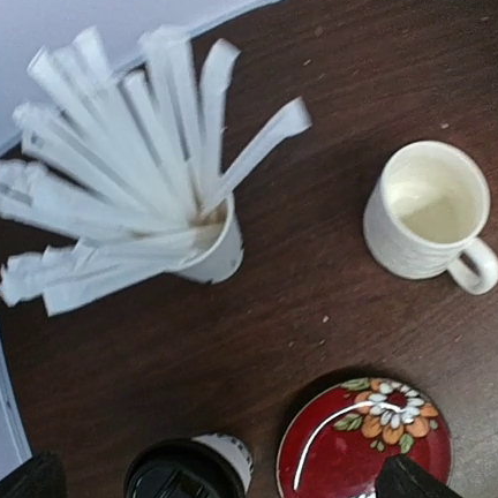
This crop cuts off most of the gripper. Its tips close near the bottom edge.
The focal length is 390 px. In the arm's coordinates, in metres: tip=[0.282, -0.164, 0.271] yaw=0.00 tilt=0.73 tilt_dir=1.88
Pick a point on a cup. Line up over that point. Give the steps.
Cup: at (427, 213)
Where the gripper would land: (294, 410)
Error right in the image ≈ 0.135 m
Error up in the image ≈ 0.173 m
Image right, in the arm's axes = (cos(yaw), sin(yaw)) = (cos(0.00), sin(0.00)) = (1.000, 0.000)
Image up, in the arm's axes = (-sin(yaw), cos(yaw)) = (0.000, 1.000)
Move = error right × image right + error up × image up = 0.135 × (1.000, 0.000) + 0.173 × (0.000, 1.000) = (0.135, 0.173) m
Target = tip + move = (0.282, -0.164) + (0.135, 0.173) = (0.417, 0.009) m
Length of the move = √(0.135² + 0.173²) = 0.219 m
Already lined up (within 0.02 m)? 0.219 ≥ 0.02, so no
